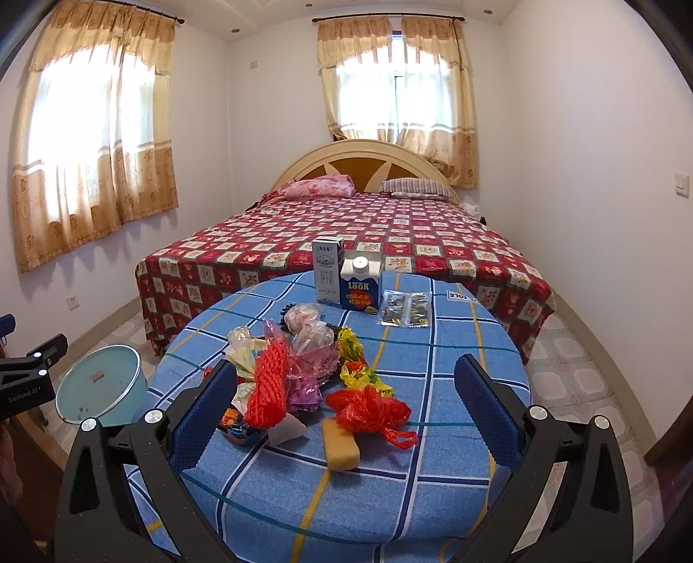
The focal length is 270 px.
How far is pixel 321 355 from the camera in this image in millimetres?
321

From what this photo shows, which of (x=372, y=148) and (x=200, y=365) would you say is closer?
(x=200, y=365)

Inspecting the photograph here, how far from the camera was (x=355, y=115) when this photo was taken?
2.34m

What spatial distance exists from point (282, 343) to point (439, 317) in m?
0.30

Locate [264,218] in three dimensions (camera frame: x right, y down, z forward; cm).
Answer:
(-47.3, -39.8, 154.5)

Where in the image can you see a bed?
[347,234]

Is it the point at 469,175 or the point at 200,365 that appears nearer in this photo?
the point at 200,365

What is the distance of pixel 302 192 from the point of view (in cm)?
222.1

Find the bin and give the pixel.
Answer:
(102, 383)

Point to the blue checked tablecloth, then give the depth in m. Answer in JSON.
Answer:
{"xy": [455, 347], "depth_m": 0.384}

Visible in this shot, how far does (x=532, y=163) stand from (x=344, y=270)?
234.6 cm

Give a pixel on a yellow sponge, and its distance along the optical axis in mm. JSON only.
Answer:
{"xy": [342, 446], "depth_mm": 208}

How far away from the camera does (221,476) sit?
0.632 ft

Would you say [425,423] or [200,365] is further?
[200,365]

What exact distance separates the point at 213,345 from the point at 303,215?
1.32 meters

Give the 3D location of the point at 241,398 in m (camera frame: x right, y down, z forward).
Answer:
(-0.108, 0.121, 0.251)

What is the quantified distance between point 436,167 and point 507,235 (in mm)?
1035

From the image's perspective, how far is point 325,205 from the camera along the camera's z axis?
6.270 feet

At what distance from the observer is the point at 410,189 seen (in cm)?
215.7

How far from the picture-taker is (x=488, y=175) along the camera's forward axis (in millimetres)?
2256

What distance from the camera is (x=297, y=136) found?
8.272ft
